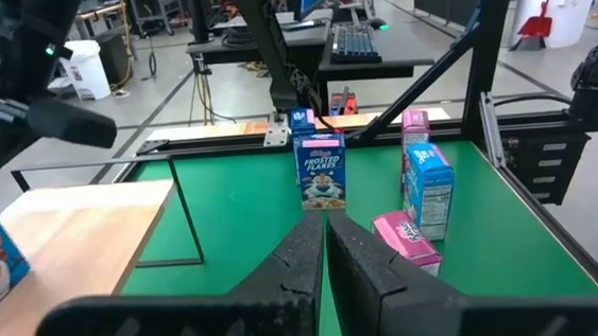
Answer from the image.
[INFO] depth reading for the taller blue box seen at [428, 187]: 0.44 metres
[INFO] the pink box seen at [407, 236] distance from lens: 0.33 metres
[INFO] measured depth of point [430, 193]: 0.44 metres
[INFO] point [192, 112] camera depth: 3.15 metres
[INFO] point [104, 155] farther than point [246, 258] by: 2.15 metres
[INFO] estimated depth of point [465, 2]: 4.09 metres
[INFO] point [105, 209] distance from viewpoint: 0.38 metres
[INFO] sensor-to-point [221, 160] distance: 0.74 metres
